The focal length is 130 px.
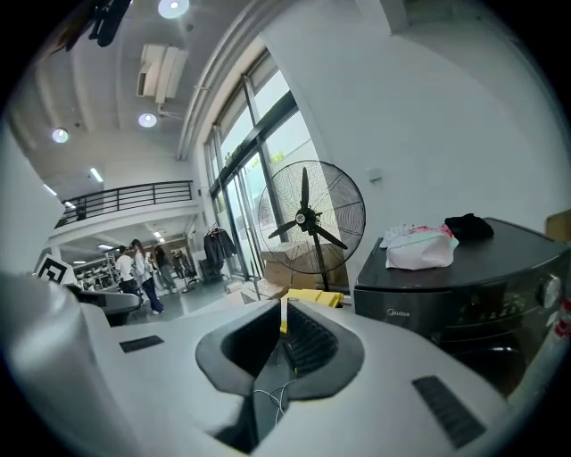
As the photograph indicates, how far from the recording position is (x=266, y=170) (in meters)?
2.04

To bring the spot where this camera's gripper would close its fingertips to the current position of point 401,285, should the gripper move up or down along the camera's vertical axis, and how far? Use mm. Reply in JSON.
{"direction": "down", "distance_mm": 72}

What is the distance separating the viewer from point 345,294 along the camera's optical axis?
161.6 cm

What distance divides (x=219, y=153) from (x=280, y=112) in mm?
2569

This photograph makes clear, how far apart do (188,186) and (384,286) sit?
20.331 feet

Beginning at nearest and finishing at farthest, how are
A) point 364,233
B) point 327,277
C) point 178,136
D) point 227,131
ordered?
point 364,233
point 327,277
point 227,131
point 178,136

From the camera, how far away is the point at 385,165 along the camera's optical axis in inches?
29.38

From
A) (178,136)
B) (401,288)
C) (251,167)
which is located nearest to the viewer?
(401,288)

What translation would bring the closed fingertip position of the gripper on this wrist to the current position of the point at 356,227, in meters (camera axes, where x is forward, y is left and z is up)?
(0.644, -0.440, 0.070)

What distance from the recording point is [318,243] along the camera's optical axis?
982 millimetres

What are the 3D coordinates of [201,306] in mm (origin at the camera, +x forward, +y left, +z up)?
(2170, 1632, -1502)

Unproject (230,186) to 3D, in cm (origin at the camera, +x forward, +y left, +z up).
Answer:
(306.5, 131.7, 105.3)

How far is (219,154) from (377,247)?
13.808ft

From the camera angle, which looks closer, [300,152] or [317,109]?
[317,109]

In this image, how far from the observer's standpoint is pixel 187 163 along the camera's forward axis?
4547 mm

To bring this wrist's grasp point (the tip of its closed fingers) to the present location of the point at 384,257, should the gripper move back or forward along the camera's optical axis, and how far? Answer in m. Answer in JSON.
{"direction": "forward", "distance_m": 0.284}

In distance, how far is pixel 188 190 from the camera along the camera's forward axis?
4.55 meters

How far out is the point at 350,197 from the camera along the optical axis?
75.3 cm

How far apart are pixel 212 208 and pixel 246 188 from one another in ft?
7.20

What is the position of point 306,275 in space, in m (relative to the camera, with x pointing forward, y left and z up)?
(1.444, -0.245, -0.508)

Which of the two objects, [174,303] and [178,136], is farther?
[178,136]

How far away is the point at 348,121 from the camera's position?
0.83m

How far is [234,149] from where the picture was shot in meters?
2.69

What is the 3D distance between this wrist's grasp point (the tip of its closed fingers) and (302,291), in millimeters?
912

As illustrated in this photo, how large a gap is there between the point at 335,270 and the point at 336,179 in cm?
152.2

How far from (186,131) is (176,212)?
9.424ft

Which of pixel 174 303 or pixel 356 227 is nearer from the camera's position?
pixel 356 227
